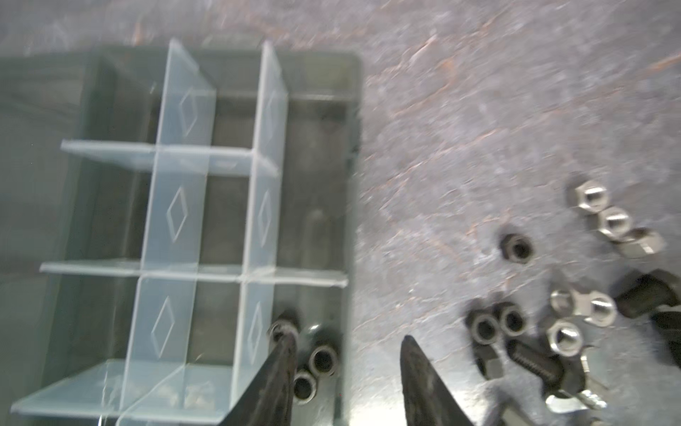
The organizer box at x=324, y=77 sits 17.3cm from the gripper's fingertips.
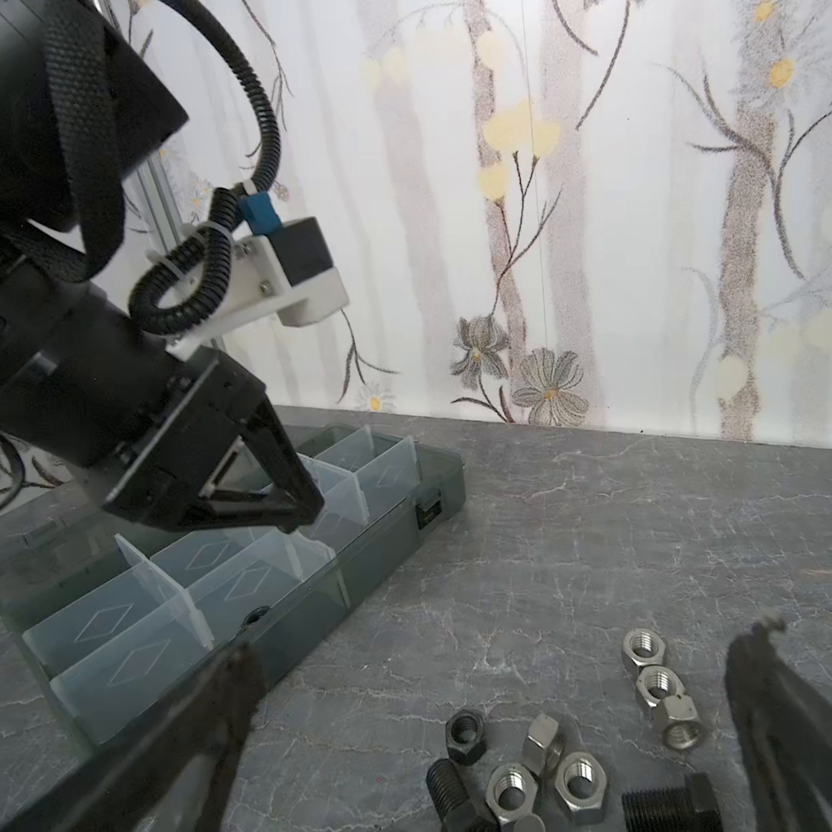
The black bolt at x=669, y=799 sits 18.6cm from the gripper's fingertips.
